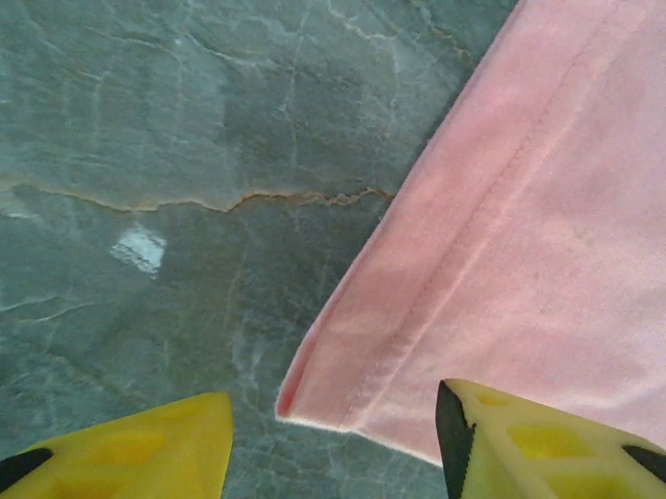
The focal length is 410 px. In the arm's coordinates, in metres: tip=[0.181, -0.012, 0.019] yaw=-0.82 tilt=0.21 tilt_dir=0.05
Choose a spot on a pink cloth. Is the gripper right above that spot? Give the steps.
Pink cloth: at (510, 272)
Where the gripper would land: (328, 376)
Gap right in the picture ~ 0.045 m
Gap up in the picture ~ 0.025 m
Picture right, in the arm's axes = (cos(yaw), sin(yaw)) = (cos(-0.82), sin(-0.82)) = (0.682, -0.731)
Picture up, in the arm's axes = (-sin(yaw), cos(yaw)) = (0.731, 0.682)
Move = gap right * picture right + gap up * picture up = 0.045 * (0.682, -0.731) + 0.025 * (0.731, 0.682) = (0.049, -0.016) m
Goal = tip + move = (0.181, -0.012) + (0.049, -0.016) = (0.230, -0.028) m
Length of the move = sqrt(0.049**2 + (-0.016)**2) = 0.052 m
Lined up (within 0.02 m)? 0.052 >= 0.02, so no
